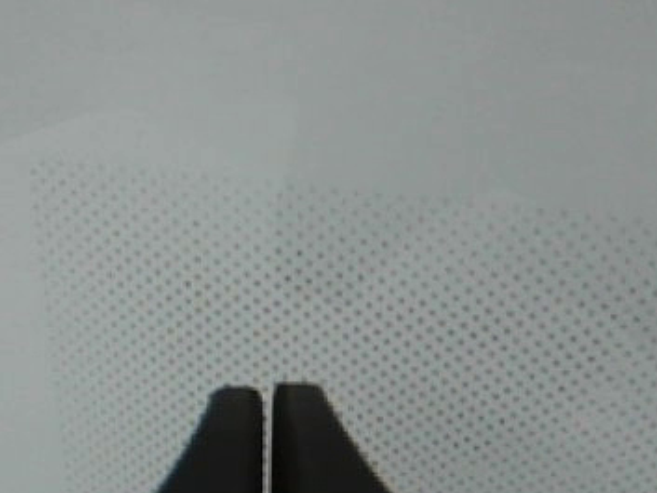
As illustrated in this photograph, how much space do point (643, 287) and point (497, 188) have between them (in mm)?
27

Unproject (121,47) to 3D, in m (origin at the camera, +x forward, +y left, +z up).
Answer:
(0.132, 0.030, 0.029)

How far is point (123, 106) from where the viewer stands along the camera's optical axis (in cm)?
13.7

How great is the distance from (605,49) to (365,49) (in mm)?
32

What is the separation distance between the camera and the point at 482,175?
0.137 metres

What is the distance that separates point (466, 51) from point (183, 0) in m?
0.040

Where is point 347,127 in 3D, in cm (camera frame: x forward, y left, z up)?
(13.5, -0.3, 1.8)

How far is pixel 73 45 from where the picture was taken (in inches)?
5.24

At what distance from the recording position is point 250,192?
14.2cm

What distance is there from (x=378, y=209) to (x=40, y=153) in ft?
0.177

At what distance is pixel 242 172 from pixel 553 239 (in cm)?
4.8

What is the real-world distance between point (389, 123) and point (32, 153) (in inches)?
2.22

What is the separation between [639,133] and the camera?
132mm

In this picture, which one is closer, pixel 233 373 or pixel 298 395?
pixel 298 395

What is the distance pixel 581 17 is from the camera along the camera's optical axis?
125 millimetres

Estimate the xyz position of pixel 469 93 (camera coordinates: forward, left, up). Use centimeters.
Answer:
(13.1, -2.0, 2.2)

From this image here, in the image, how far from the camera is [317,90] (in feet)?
0.437

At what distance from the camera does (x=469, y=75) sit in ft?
0.427

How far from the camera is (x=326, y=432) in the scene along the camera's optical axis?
0.338ft
